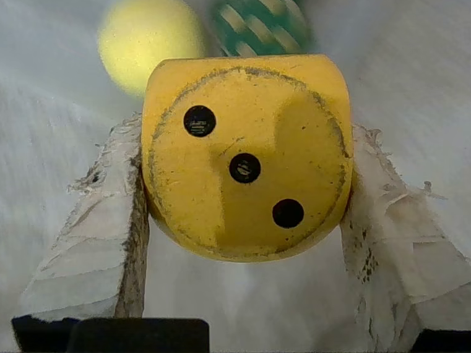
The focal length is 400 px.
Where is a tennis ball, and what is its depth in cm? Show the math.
Position in the image: (149, 39)
Opposite edges: (104, 65), (191, 10)
Size in the image = √((191 − 104)² + (65 − 10)²) = 103 px
Actual size ≈ 6.0 cm
Distance from the camera = focal length × actual size / size in the image = 400 × 6.0 / 103 = 23.3 cm
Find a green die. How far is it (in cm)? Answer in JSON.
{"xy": [259, 20], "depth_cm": 20.4}
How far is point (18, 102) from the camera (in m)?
0.319
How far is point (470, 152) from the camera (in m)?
0.255
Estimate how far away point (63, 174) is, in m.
0.335
